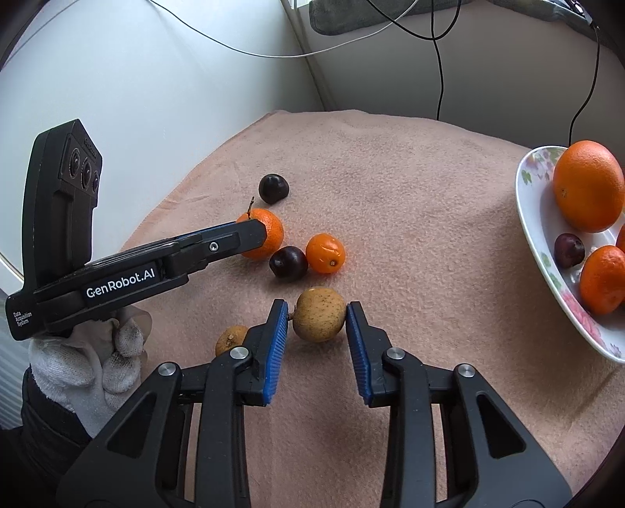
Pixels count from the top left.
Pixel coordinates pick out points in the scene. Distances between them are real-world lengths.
The distance separating pixel column 162, row 353 and pixel column 194, row 276 is roughly 74 millimetres.
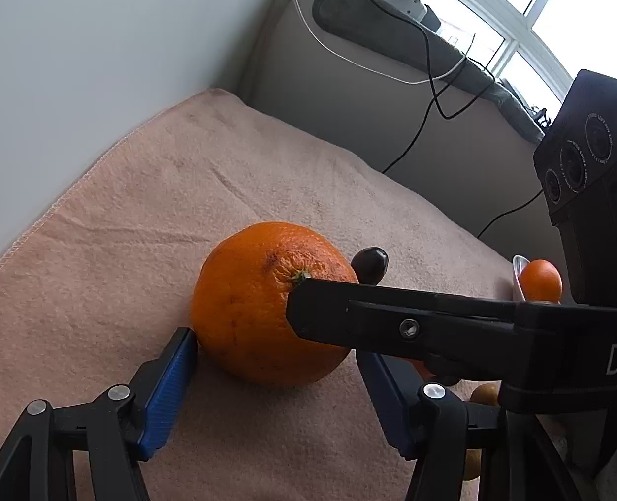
The distance separating pixel column 426, row 288 and pixel column 95, row 312 is roughly 233 millimetres.
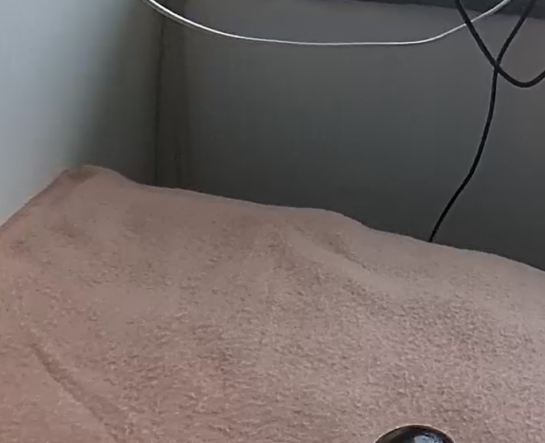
The distance separating pixel column 523, row 8 and pixel column 167, row 218 is roughly 290 millimetres.
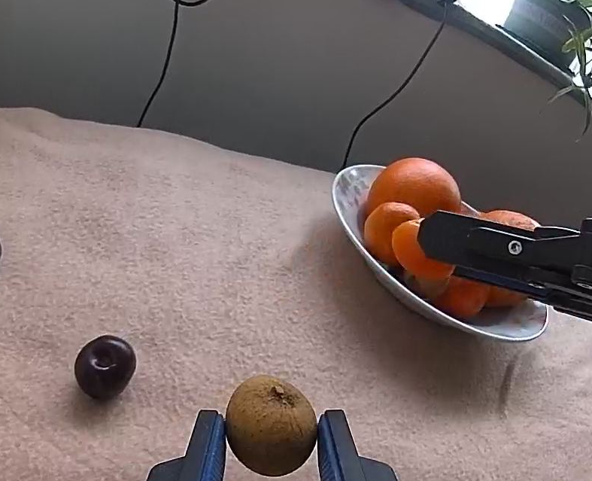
The distance separating pixel column 15, row 394 and pixel column 58, row 47 is roughly 384 millimetres.
